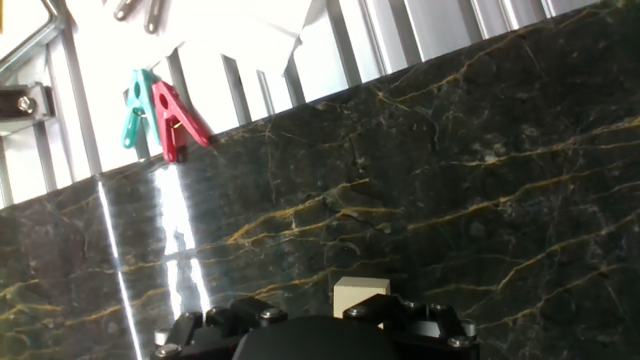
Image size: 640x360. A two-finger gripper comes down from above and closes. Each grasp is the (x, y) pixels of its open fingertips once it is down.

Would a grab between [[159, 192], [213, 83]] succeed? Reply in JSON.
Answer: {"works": true}

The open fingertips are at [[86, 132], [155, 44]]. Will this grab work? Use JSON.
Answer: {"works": false, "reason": "slips"}

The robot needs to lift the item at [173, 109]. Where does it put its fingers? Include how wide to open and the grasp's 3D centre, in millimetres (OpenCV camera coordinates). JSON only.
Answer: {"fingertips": [[120, 100], [226, 133]], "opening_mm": 85, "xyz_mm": [-106, -42, 317]}

